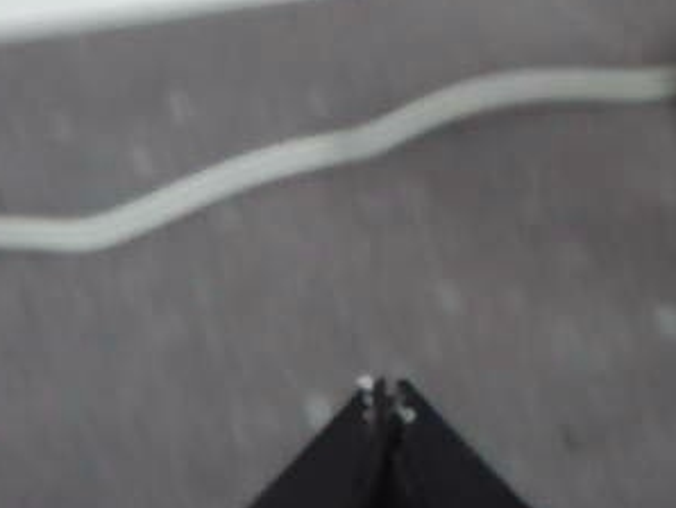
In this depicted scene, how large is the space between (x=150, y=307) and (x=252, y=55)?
27.6cm

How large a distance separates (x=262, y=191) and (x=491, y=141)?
0.114 metres

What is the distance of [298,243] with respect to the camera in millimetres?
438

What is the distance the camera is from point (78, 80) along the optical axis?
64.6cm

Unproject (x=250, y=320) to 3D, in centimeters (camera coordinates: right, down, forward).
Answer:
(-3.3, 2.5, 39.2)

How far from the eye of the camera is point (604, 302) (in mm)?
370

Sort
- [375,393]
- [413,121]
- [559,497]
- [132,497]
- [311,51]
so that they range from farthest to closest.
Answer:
1. [311,51]
2. [413,121]
3. [132,497]
4. [559,497]
5. [375,393]

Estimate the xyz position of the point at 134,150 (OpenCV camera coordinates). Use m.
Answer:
(-0.106, -0.054, 0.542)

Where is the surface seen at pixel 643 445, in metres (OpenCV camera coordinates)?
(0.091, 0.057, 0.307)

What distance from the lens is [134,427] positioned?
34.9 cm

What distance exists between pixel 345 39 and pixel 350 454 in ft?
1.848

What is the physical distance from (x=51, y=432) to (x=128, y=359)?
0.133 ft

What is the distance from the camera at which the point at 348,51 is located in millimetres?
632

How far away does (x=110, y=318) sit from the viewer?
408 millimetres

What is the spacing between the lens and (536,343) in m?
0.357

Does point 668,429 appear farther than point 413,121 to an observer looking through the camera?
No

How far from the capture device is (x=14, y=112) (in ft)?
2.010

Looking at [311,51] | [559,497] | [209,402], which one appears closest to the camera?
[559,497]

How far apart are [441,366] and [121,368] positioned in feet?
0.383

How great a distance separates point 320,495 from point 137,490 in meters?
0.237

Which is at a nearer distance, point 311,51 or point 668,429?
point 668,429

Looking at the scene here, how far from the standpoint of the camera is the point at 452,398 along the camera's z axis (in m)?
0.338
